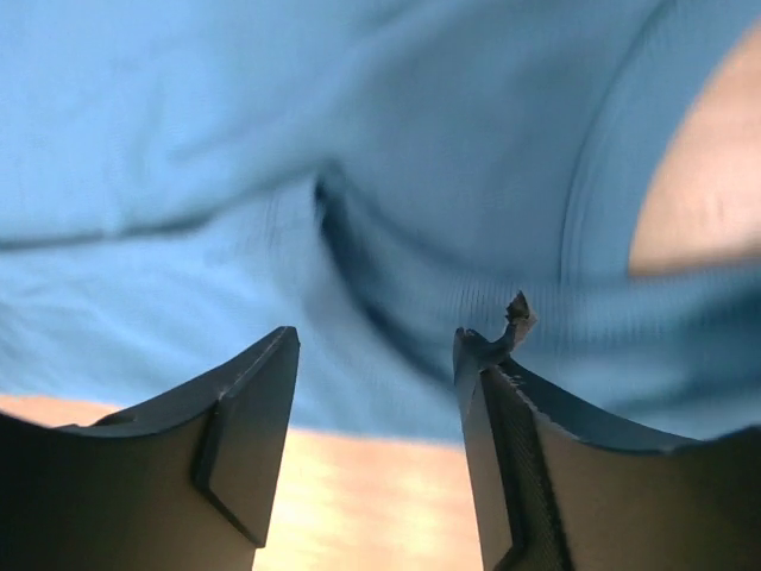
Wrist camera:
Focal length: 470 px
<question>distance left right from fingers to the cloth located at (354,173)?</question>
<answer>left: 0.7 cm</answer>
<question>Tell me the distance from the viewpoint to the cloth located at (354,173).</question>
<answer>15.9 cm</answer>
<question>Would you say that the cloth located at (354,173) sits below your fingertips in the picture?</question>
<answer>no</answer>
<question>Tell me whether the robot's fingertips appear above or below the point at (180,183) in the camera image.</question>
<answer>below</answer>
